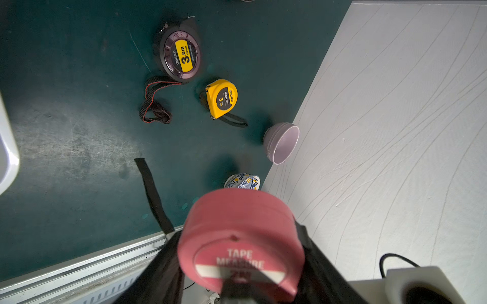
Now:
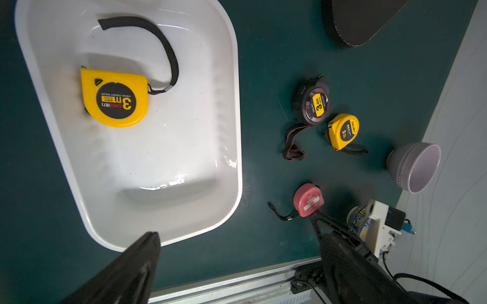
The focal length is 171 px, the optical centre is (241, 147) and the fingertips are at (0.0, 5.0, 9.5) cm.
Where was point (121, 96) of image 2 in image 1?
out of view
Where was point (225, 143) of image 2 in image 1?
out of view
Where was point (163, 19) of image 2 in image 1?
out of view
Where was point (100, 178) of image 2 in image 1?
out of view
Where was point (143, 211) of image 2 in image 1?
out of view
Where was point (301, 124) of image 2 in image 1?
[166, 77]
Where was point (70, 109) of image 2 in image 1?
out of view
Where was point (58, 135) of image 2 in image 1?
out of view
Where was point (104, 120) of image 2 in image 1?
out of view
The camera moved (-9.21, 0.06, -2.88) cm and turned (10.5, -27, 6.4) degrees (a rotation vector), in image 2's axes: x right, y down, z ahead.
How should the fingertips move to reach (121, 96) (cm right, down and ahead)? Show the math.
In image 1: out of view, so can't triangulate
Depth by eye: about 17.8 cm
Right of the camera: about -12.5 cm
Down from the camera: about -5.0 cm
From the fingertips = (right, down, depth) - fingertips = (-12.5, -5.0, 17.8) - (0.0, 5.0, 9.5) = (-12.5, -10.0, 8.3) cm
Between the fingers? no
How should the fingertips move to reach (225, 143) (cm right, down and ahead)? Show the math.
In image 1: out of view, so can't triangulate
Depth by eye: about 23.2 cm
Right of the camera = (x - centre x) * depth / focal length = (225 - 241) * 23.2 / 171 = -2.2 cm
Down from the camera = (y - centre y) * depth / focal length = (143 - 147) * 23.2 / 171 = -0.5 cm
From the fingertips = (right, down, depth) - fingertips = (-2.2, -0.5, 23.2) - (0.0, 5.0, 9.5) = (-2.2, -5.5, 13.7) cm
Between the fingers? no
